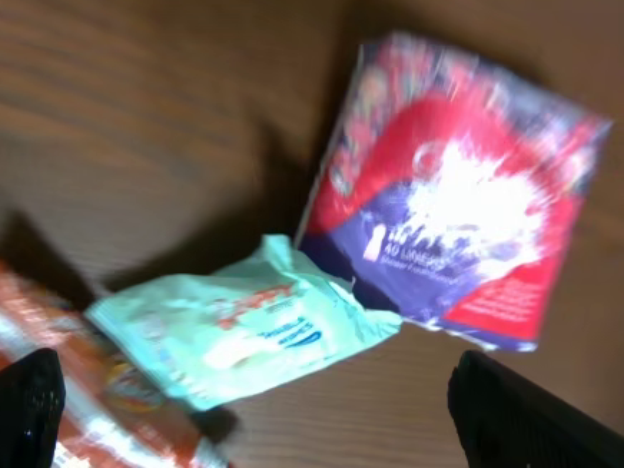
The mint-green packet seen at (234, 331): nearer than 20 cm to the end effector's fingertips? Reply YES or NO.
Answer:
YES
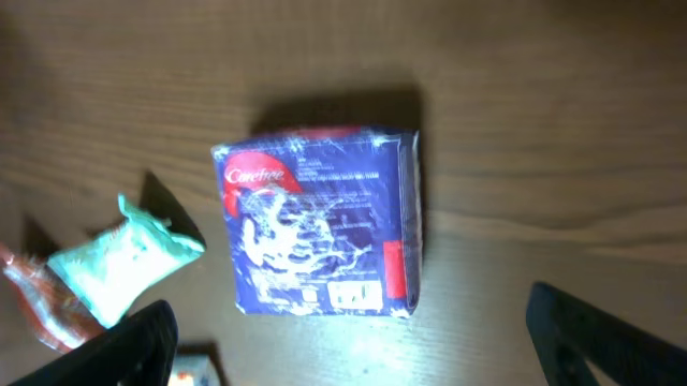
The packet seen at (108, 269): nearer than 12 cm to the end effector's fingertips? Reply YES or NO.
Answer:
NO
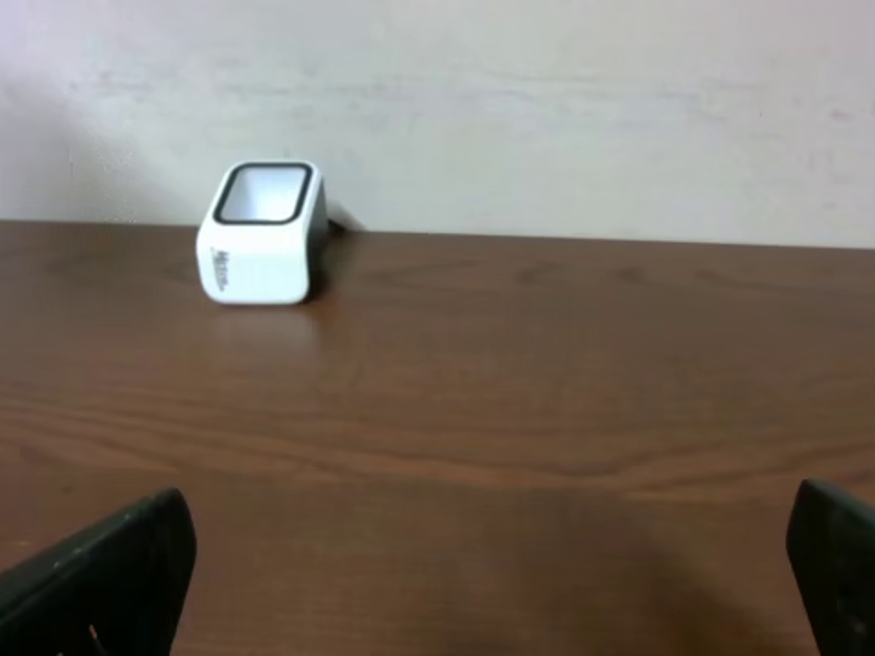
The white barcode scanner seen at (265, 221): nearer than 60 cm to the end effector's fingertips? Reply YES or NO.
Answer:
YES
